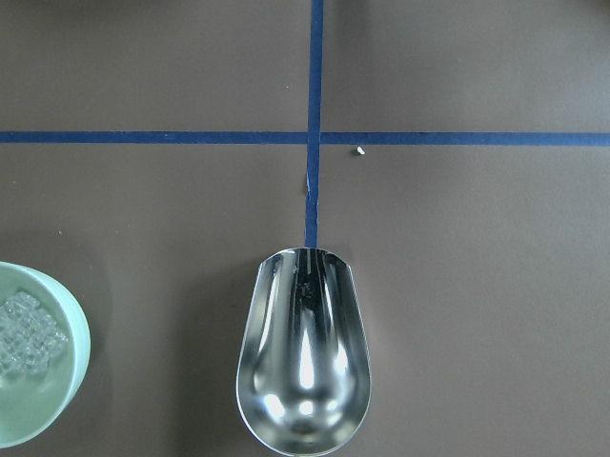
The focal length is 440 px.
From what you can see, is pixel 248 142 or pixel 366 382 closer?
pixel 366 382

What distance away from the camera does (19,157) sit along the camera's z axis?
0.377 m

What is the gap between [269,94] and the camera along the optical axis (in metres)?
0.362

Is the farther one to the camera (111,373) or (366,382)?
(111,373)

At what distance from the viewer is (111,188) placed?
0.371 m

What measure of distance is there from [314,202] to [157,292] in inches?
5.92

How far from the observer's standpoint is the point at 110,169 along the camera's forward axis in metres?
0.371

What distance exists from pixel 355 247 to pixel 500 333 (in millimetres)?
133

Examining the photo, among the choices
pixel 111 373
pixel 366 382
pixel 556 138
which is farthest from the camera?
pixel 111 373

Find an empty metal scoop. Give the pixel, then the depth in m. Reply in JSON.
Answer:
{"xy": [304, 353], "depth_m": 0.332}

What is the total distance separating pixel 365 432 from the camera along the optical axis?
13.87 inches

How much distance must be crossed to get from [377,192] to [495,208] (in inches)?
3.65

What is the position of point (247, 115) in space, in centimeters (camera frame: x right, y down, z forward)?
(-4.9, -9.2, 36.3)

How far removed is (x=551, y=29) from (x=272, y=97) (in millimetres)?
228

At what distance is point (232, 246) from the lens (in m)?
0.363

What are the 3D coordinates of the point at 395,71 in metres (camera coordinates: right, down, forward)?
(0.072, -0.125, 0.355)

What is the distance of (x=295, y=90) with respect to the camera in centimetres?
36.1

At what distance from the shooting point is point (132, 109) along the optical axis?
1.216ft
